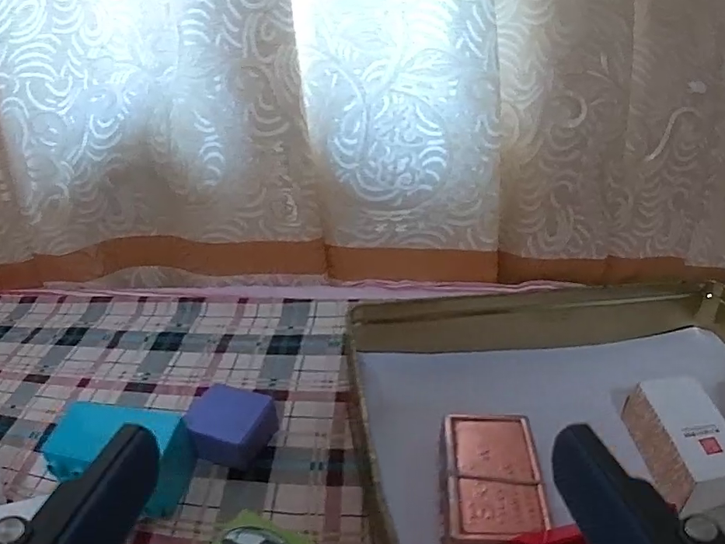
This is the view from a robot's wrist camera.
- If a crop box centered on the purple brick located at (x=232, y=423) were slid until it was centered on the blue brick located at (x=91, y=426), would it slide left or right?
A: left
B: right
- A
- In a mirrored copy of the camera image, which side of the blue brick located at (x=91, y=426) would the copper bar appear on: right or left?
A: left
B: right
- A
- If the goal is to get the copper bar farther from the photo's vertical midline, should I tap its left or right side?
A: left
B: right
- A
